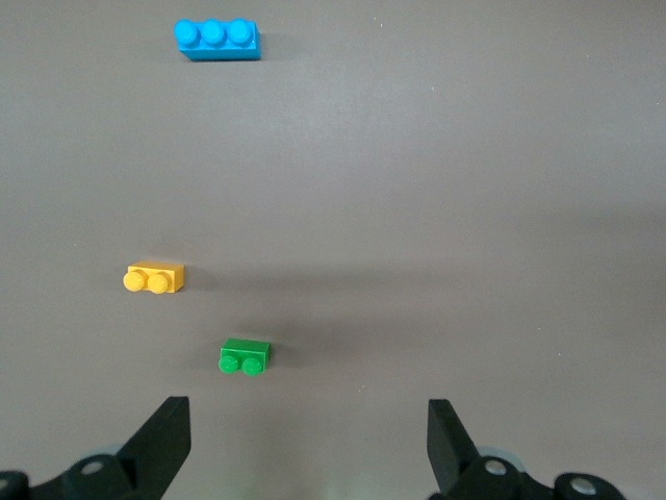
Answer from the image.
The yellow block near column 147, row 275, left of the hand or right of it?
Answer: Left
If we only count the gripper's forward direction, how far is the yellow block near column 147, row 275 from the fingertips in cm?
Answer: 37.1 cm
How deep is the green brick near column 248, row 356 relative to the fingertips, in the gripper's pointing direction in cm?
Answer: 38.8 cm
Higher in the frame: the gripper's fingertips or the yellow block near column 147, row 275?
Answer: The yellow block near column 147, row 275
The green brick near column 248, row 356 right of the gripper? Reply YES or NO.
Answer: NO
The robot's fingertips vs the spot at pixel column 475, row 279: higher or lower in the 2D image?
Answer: Lower
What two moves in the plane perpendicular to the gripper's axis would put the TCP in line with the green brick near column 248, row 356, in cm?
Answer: Left: 11.3 cm, down: 11.4 cm
